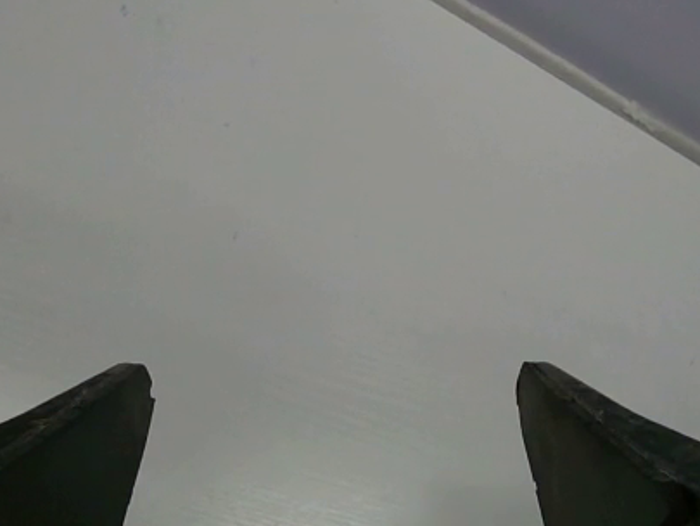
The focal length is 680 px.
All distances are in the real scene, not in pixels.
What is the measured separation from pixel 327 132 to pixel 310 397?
0.164 metres

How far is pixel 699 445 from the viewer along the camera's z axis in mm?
93

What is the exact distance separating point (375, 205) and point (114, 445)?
0.305 metres

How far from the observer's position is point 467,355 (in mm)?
410

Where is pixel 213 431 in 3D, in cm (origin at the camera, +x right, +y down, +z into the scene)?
(-6.6, 8.2, 32.5)

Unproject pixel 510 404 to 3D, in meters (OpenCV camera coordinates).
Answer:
(0.100, 0.087, 0.413)

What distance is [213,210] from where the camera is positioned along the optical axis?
0.365 m

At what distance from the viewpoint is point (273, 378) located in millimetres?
348

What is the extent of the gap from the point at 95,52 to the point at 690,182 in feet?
1.590

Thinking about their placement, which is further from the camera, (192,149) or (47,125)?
(192,149)

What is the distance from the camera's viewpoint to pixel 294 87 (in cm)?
41.9

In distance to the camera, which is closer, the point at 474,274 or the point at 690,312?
the point at 474,274

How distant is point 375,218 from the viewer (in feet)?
1.358

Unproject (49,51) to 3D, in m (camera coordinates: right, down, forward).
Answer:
(-0.154, -0.108, 0.353)

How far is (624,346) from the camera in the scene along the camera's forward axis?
47.7 cm

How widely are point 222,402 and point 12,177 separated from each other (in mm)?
146

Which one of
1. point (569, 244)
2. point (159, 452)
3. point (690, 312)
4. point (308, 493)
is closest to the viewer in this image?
point (159, 452)

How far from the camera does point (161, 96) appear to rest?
37.5 centimetres

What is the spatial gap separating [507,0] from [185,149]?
11.88 inches

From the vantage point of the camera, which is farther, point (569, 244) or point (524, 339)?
point (569, 244)

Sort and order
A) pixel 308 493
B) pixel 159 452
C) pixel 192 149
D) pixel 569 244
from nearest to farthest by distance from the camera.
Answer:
pixel 159 452, pixel 308 493, pixel 192 149, pixel 569 244

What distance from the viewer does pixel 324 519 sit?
0.334 meters

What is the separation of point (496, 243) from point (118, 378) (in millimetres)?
355
